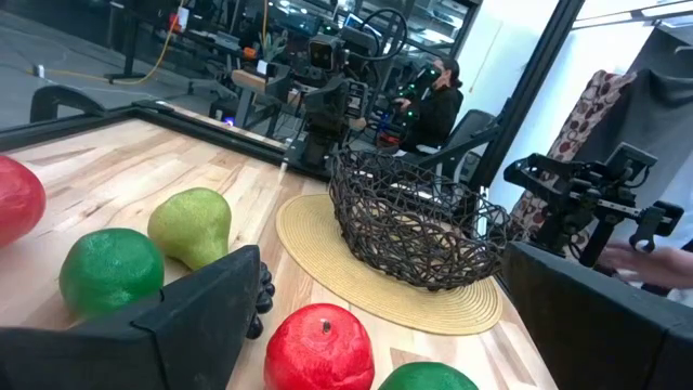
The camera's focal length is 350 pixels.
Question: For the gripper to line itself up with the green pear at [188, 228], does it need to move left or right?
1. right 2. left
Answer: 2.

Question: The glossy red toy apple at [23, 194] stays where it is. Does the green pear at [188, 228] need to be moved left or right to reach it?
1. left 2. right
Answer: 1.

